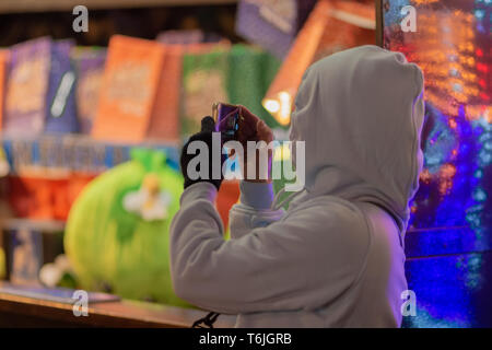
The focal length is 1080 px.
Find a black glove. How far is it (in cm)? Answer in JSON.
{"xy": [188, 158], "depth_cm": 215.0}
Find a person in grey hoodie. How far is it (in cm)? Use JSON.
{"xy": [324, 214], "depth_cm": 204.1}
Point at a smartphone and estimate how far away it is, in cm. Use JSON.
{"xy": [226, 119], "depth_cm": 219.3}
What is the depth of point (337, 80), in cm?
206.9
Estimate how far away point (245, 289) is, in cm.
204.5
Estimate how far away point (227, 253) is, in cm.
205.0
